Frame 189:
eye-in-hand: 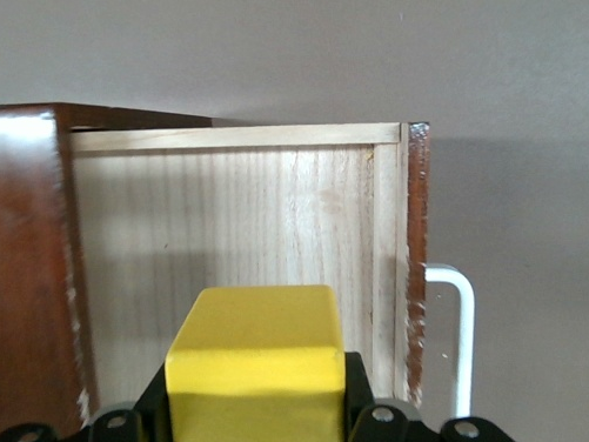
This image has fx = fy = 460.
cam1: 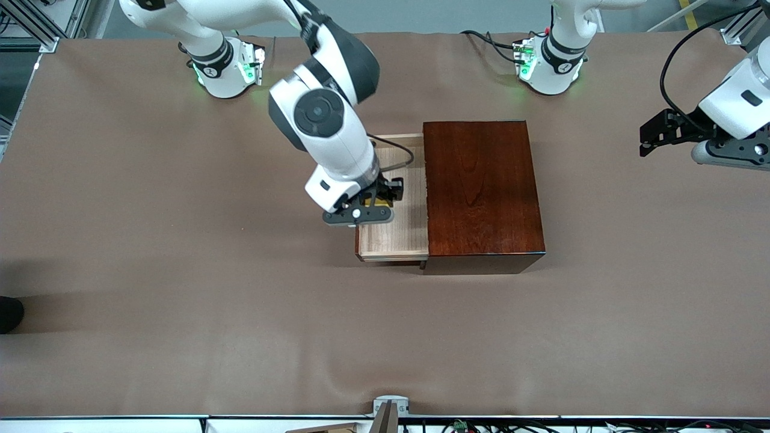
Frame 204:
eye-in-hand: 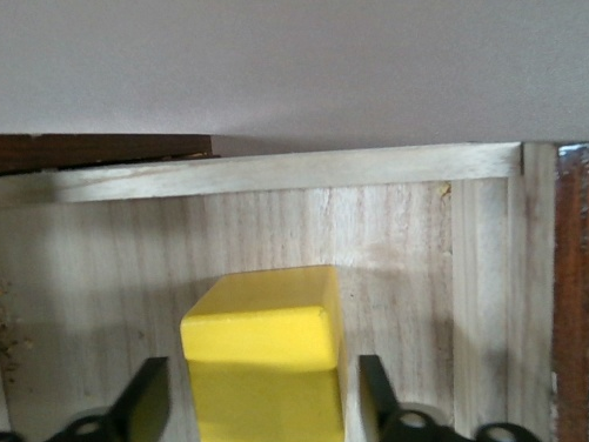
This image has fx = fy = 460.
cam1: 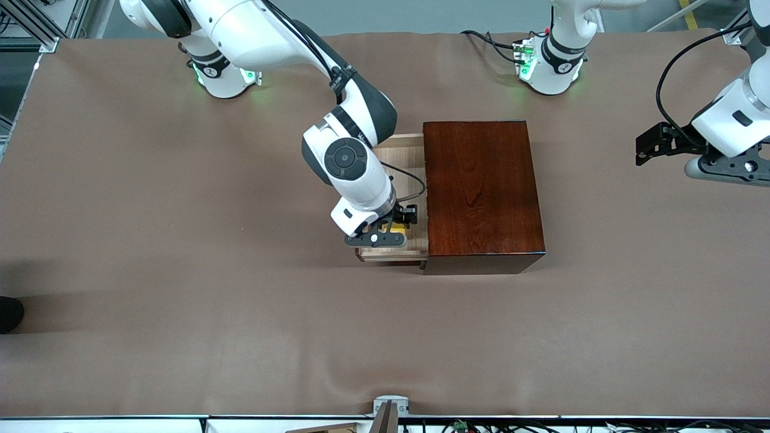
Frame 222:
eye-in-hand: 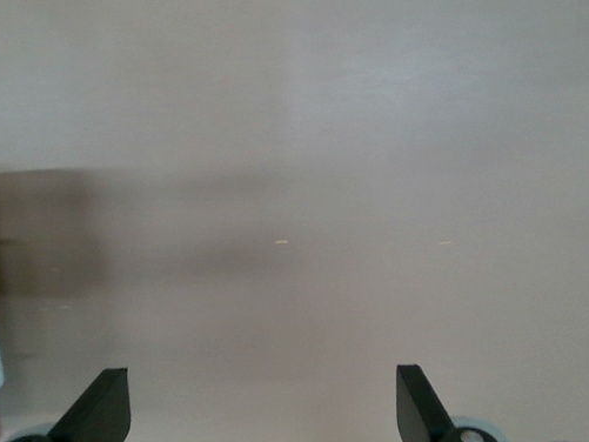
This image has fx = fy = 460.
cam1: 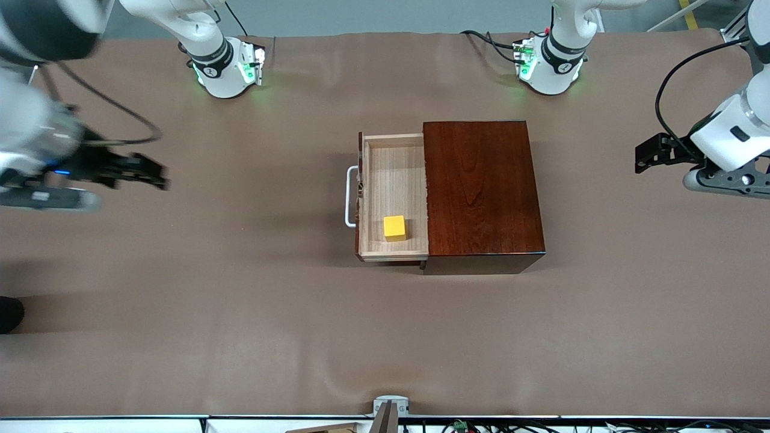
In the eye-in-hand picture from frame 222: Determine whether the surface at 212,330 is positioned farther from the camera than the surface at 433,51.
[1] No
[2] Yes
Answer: [2] Yes
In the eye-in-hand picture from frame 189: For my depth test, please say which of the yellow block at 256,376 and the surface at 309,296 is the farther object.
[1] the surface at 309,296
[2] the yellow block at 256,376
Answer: [1] the surface at 309,296
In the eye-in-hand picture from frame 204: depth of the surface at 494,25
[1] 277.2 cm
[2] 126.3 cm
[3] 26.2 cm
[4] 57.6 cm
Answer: [3] 26.2 cm
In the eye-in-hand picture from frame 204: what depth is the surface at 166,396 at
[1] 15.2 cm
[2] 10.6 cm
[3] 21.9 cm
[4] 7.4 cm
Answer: [1] 15.2 cm
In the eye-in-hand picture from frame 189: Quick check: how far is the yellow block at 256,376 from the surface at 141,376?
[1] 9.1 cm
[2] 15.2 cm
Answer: [2] 15.2 cm
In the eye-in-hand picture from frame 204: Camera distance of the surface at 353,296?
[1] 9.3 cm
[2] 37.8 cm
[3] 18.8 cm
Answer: [3] 18.8 cm
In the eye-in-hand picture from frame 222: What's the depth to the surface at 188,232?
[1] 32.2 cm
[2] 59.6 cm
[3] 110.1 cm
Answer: [2] 59.6 cm
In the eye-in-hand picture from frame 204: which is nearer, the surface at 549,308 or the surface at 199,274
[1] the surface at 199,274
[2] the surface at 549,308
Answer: [2] the surface at 549,308
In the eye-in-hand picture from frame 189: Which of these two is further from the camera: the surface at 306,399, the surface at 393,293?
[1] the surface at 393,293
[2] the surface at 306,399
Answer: [1] the surface at 393,293
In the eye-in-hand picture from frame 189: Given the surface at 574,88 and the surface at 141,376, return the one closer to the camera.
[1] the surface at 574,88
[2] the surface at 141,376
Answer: [2] the surface at 141,376
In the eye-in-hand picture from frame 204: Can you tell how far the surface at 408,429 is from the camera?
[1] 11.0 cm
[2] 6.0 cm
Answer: [1] 11.0 cm
